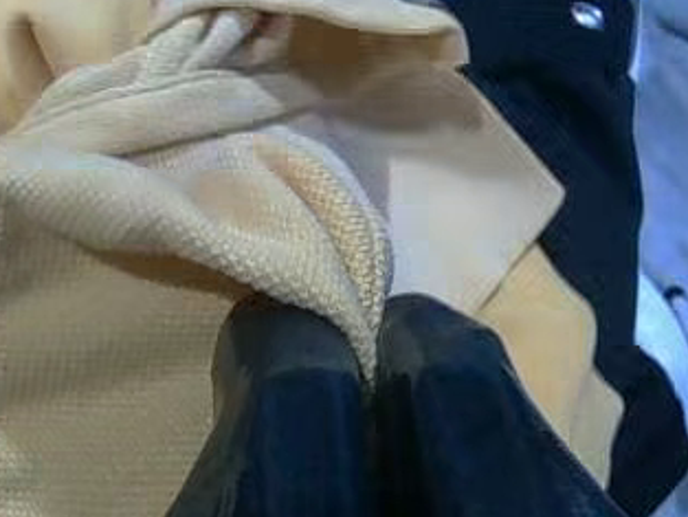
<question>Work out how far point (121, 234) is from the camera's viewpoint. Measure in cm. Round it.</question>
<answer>10</answer>
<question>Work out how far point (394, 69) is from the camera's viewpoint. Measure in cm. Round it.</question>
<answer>19</answer>
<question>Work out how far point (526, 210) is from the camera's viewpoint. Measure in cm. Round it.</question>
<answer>22</answer>
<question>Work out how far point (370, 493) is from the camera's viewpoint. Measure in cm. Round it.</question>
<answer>7</answer>
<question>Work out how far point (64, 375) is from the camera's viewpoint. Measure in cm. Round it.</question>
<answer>10</answer>
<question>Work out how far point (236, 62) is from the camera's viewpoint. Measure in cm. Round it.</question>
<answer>16</answer>
